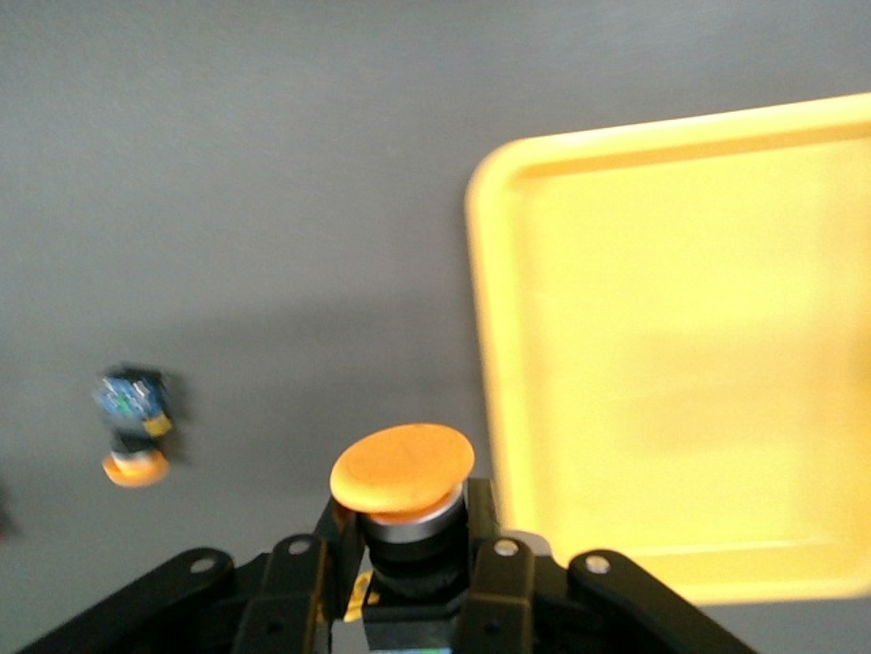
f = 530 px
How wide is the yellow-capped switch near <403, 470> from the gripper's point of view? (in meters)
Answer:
Approx. 0.040 m
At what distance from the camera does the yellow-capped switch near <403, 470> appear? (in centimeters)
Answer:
Approx. 14.1 cm
